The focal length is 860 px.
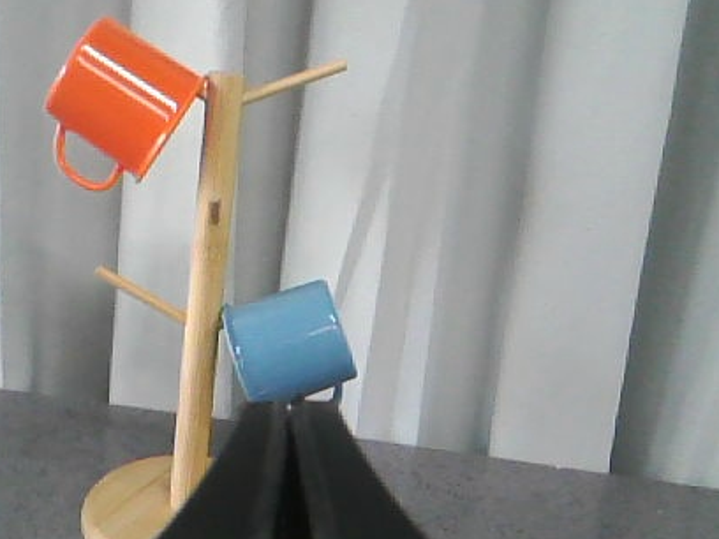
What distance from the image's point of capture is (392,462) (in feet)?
2.231

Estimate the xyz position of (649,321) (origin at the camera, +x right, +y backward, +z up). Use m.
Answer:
(0.222, -0.686, -0.040)

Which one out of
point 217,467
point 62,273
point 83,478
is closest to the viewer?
point 217,467

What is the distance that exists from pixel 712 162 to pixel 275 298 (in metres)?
0.336

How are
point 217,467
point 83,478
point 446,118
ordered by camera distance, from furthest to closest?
point 446,118 → point 83,478 → point 217,467

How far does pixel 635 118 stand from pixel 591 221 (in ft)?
0.254

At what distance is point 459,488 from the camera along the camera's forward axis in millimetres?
655

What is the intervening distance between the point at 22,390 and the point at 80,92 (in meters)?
0.344

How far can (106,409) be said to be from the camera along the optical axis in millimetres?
690

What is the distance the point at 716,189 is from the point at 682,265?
61 millimetres

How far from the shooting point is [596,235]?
643 mm

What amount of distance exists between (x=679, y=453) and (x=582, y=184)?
236 millimetres

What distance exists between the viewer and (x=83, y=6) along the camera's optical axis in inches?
26.67

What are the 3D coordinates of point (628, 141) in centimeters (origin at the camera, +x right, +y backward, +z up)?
(18.7, -61.9, 8.9)

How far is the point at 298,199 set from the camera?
2.187 ft

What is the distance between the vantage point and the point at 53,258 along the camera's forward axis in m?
0.716

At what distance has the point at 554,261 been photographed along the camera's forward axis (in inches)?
25.81

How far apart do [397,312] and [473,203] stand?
0.104 metres

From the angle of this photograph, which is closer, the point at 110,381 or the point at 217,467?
the point at 217,467

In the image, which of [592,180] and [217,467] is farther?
[592,180]

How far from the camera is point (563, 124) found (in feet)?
2.057

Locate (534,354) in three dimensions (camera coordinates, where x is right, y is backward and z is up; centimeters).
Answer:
(13.5, -68.2, -6.6)

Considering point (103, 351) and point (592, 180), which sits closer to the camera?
point (592, 180)
